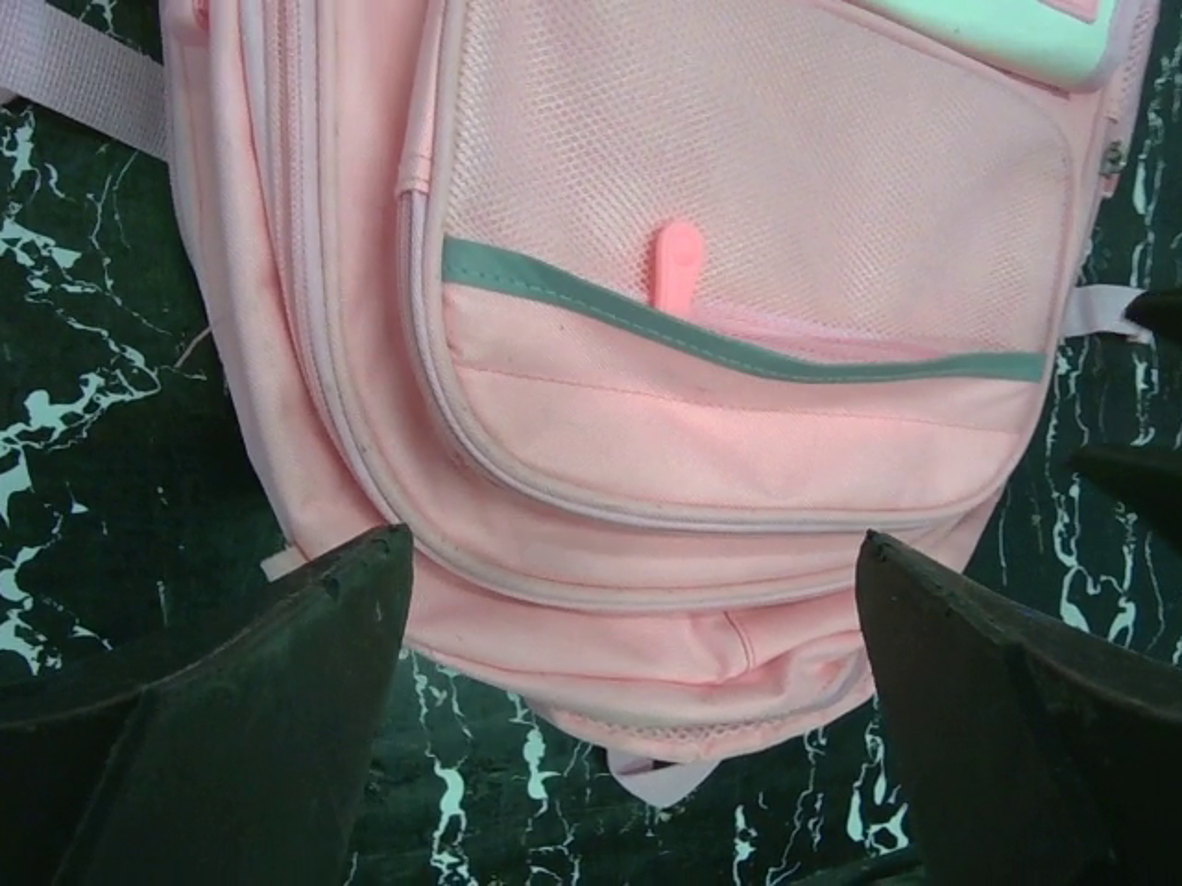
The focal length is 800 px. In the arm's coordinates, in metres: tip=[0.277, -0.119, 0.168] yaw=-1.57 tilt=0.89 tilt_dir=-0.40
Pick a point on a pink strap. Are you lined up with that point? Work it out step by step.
Pink strap: pixel (23, 50)
Going straight down, the gripper lands at: (539, 507)
Error right in the picture ~ -0.120 m
Error up in the picture ~ 0.123 m
Picture right, in the arm's axes = (cos(yaw), sin(yaw)) = (cos(-1.57), sin(-1.57)) = (0.001, -1.000)
Picture up, in the arm's axes = (-sin(yaw), cos(yaw)) = (1.000, 0.001)
Move = error right * picture right + error up * picture up = -0.120 * (0.001, -1.000) + 0.123 * (1.000, 0.001) = (0.123, 0.120) m
Goal = tip + move = (0.277, -0.119) + (0.123, 0.120) = (0.400, 0.001) m
Distance to move = sqrt(0.123**2 + 0.120**2) = 0.172 m
Lined up (within 0.02 m)? 0.172 >= 0.02, so no
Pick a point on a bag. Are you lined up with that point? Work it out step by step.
Bag: pixel (638, 250)
Going straight down, the gripper lands at: (539, 507)
Error right in the picture ~ 0.027 m
Error up in the picture ~ 0.065 m
Picture right, in the arm's axes = (cos(yaw), sin(yaw)) = (cos(-1.57), sin(-1.57)) = (0.001, -1.000)
Picture up, in the arm's axes = (-sin(yaw), cos(yaw)) = (1.000, 0.001)
Move = error right * picture right + error up * picture up = 0.027 * (0.001, -1.000) + 0.065 * (1.000, 0.001) = (0.065, -0.027) m
Goal = tip + move = (0.277, -0.119) + (0.065, -0.027) = (0.342, -0.146) m
Distance to move = sqrt(0.065**2 + (-0.027)**2) = 0.070 m
Lined up (within 0.02 m)? 0.070 >= 0.02, so no
